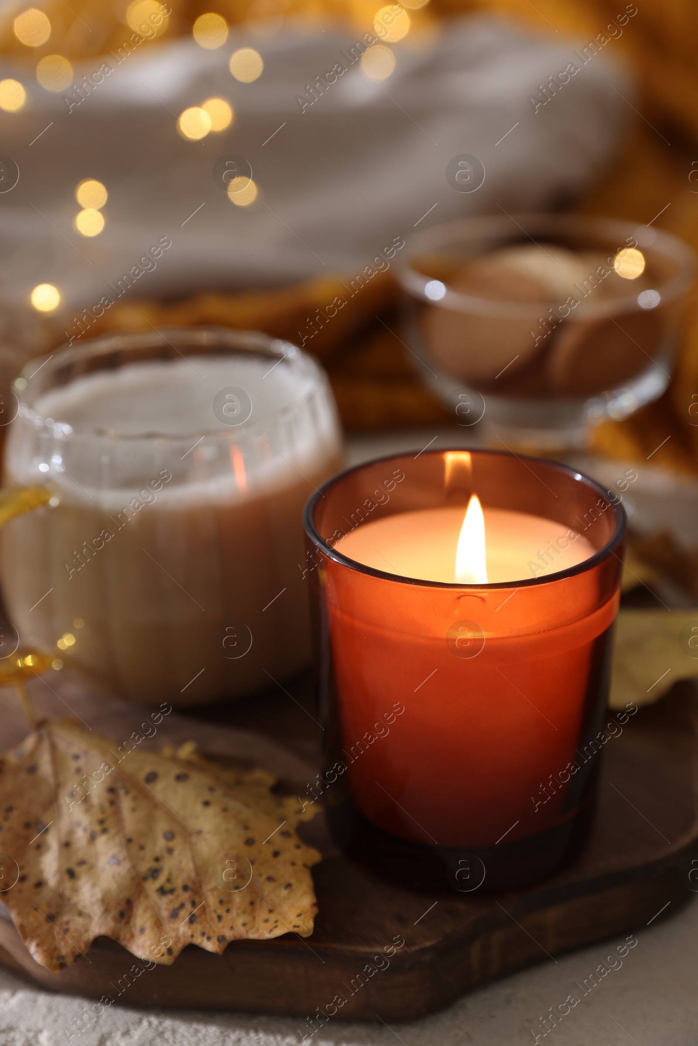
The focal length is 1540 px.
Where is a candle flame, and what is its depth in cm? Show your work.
Position in the image: (472, 546)
Edges: (470, 584), (474, 494)
Size in pixels = sqrt((474 - 470)^2 + (584 - 494)^2) = 90 px
Actual size: about 2.1 cm
Distance from the camera = focal length * actual size / size in pixels = 1540 * 2.1 / 90 = 35.9 cm
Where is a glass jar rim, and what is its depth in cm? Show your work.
Position in the image: (460, 585)
Edges: (303, 525), (627, 528)
Size in pixels = sqrt((627 - 303)^2 + (528 - 525)^2) = 324 px
Actual size: about 7.1 cm
Distance from the camera = focal length * actual size / size in pixels = 1540 * 7.1 / 324 = 33.7 cm
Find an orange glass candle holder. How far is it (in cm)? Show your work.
Position in the image: (462, 677)
Edges: (458, 887), (468, 454)
Size in pixels = sqrt((468 - 458)^2 + (887 - 454)^2) = 433 px
Actual size: about 9.8 cm
Distance from the camera = focal length * actual size / size in pixels = 1540 * 9.8 / 433 = 34.9 cm
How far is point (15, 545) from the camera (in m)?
0.423
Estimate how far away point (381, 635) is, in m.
0.337
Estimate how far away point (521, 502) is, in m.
0.379
